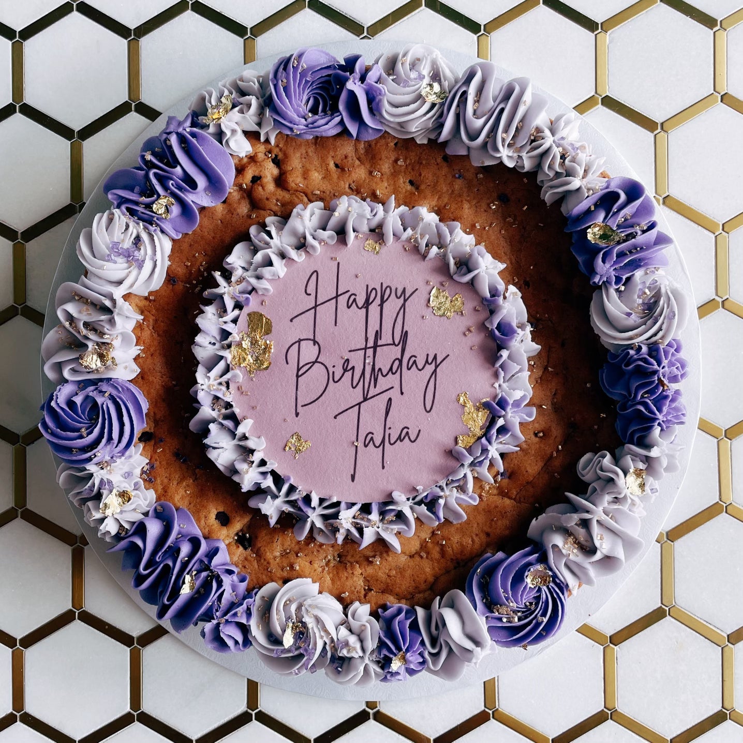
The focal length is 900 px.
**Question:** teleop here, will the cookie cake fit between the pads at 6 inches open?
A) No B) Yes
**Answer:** A) No

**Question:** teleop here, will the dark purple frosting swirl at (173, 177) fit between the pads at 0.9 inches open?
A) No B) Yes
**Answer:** A) No

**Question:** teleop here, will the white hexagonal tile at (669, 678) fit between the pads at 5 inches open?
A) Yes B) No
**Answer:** A) Yes

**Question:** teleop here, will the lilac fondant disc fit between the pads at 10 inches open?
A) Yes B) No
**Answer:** A) Yes

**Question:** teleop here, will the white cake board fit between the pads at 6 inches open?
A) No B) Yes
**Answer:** A) No

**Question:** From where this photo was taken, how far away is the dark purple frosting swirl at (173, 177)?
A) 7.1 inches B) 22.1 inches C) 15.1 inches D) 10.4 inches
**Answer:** C) 15.1 inches

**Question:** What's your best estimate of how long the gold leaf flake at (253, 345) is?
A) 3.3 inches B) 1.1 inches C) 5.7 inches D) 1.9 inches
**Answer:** B) 1.1 inches

